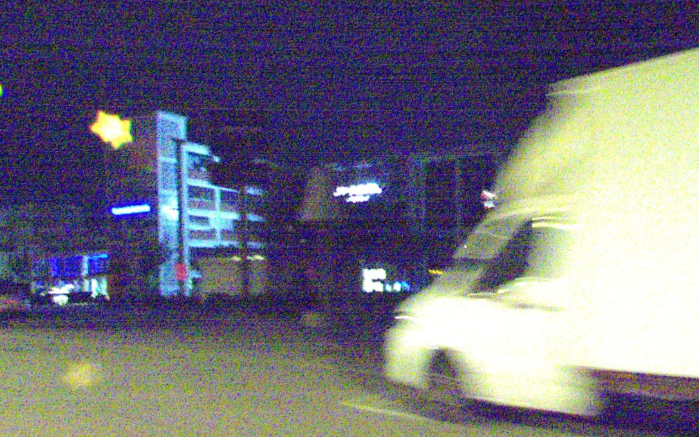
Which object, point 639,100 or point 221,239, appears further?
point 221,239

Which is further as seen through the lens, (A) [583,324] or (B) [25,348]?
(B) [25,348]

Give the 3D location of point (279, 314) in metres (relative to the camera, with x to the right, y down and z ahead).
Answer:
(-3.22, 4.42, 30.56)

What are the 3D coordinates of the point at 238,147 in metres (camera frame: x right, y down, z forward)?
(-5.05, -3.17, 30.71)

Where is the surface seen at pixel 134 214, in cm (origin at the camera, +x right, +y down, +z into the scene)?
(-2322, -27, 7300)

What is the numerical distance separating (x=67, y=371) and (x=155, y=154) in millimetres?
63513

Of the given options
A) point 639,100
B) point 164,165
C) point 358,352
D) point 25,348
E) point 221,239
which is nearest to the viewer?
point 639,100

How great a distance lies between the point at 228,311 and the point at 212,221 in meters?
46.7

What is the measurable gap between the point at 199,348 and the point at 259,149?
58.1 ft

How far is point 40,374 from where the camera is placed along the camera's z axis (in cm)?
1054

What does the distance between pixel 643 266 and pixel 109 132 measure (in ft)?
255

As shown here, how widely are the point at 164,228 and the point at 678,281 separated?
70373mm

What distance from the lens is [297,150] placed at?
33.9m

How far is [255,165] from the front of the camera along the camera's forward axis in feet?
101

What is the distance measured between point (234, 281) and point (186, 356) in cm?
2119

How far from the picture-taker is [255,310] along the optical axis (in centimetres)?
2976

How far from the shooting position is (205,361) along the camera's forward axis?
1200 cm

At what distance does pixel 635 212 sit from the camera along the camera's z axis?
495 cm

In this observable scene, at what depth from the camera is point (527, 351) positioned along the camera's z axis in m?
5.67

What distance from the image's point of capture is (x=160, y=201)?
71.2m

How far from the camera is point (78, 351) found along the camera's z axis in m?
14.3

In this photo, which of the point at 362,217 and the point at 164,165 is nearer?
the point at 362,217

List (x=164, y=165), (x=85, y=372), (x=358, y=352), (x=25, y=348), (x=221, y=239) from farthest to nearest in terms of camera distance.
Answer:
1. (x=221, y=239)
2. (x=164, y=165)
3. (x=25, y=348)
4. (x=358, y=352)
5. (x=85, y=372)
